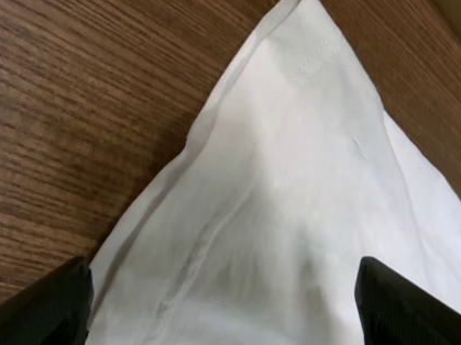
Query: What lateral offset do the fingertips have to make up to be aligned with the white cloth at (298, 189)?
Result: Right 31 mm.
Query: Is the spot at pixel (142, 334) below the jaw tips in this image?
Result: Yes.
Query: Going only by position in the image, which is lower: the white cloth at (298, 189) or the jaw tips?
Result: The jaw tips.
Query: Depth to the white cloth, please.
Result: 150 mm.
